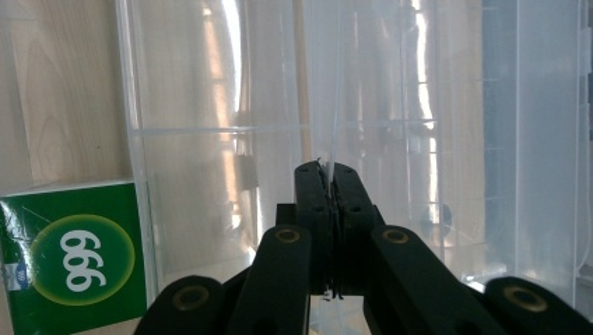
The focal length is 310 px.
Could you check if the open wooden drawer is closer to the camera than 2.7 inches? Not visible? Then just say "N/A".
N/A

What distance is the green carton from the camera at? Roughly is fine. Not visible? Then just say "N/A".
7 inches

